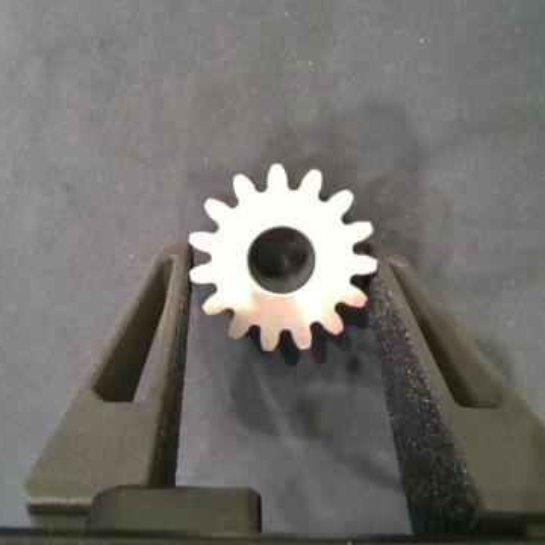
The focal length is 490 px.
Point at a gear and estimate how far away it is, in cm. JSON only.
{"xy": [282, 267], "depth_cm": 13.0}
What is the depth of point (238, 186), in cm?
11.4
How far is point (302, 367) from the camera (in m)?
0.140
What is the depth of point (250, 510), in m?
0.060
